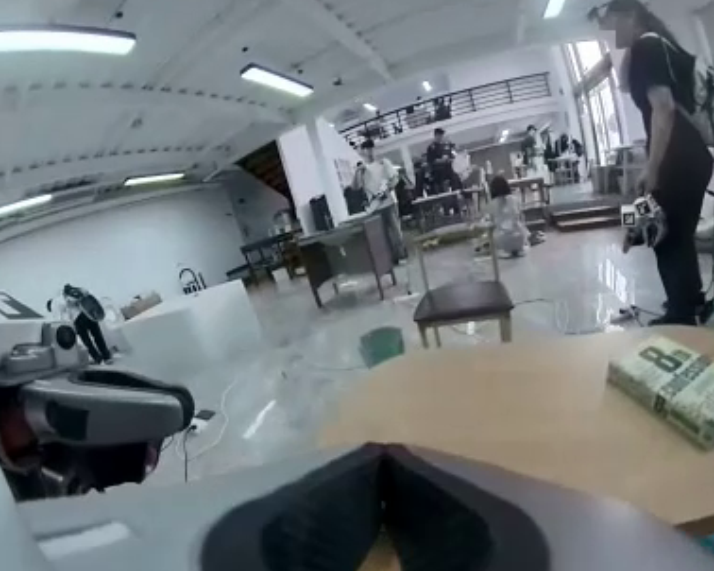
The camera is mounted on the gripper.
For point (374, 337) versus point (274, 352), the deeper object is point (274, 352).
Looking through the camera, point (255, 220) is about 545 centimeters away.
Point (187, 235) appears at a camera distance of 547 centimeters.
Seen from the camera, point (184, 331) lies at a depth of 243 centimeters.
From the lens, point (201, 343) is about 240 centimeters away.
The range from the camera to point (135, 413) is 13 centimeters.
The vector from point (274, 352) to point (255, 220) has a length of 383 centimeters.
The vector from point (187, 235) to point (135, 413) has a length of 641 centimeters.
